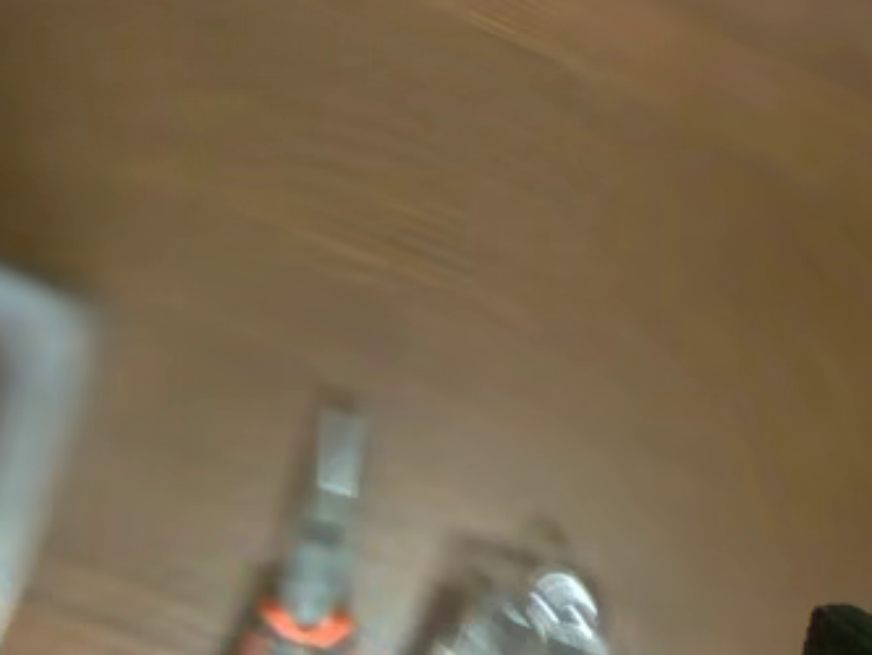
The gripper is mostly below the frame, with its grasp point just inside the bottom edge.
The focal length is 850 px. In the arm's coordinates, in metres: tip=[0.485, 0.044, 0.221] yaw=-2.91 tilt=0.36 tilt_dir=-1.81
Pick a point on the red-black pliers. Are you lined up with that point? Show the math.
Red-black pliers: pixel (302, 624)
Going straight down, the gripper lands at: (278, 365)
Offset right in the picture ≈ 0.009 m
Offset up in the picture ≈ -0.102 m
Picture right, in the arm's axes = (cos(yaw), sin(yaw)) = (cos(-2.91), sin(-2.91)) = (-0.973, -0.230)
Picture up, in the arm's axes = (-sin(yaw), cos(yaw)) = (0.230, -0.973)
Move = offset right × picture right + offset up × picture up = 0.009 × (-0.973, -0.230) + (-0.102) × (0.230, -0.973) = (-0.032, 0.097) m
New position = tip + move = (0.485, 0.044) + (-0.032, 0.097) = (0.453, 0.141) m
Distance to move = √((-0.032)² + 0.097²) = 0.102 m
Lined up (within 0.02 m)? 0.102 ≥ 0.02, so no
